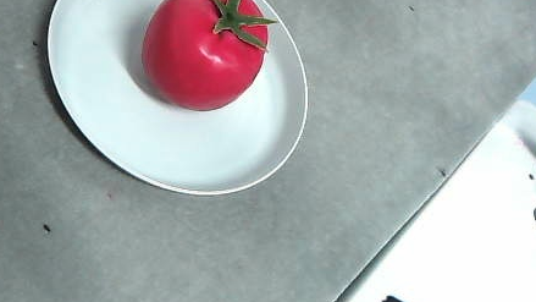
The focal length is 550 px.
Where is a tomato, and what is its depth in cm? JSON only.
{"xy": [208, 37], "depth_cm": 33.1}
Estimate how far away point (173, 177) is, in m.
0.359
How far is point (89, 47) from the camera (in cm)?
36.9
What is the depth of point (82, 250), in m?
0.326
